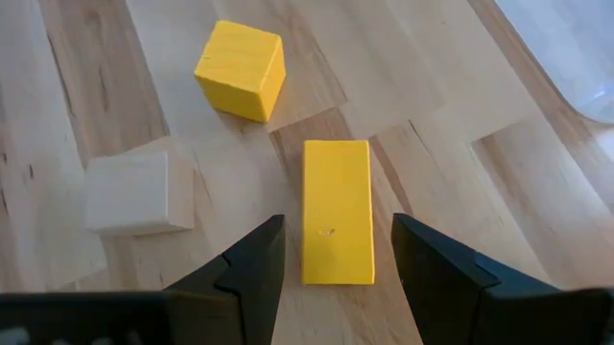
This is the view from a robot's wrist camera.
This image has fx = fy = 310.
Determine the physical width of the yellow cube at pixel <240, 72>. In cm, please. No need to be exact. roughly 4 centimeters
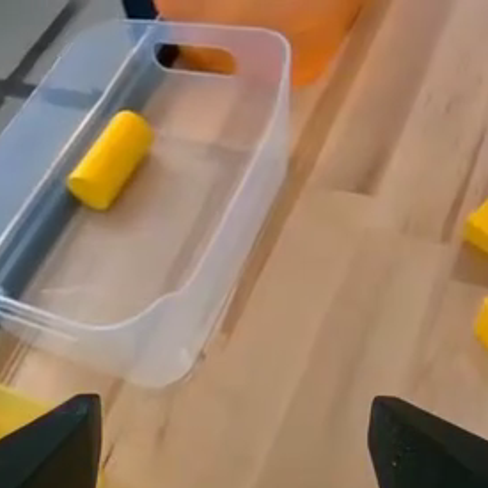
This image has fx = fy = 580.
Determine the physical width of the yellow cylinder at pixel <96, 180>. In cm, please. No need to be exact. roughly 3 centimeters
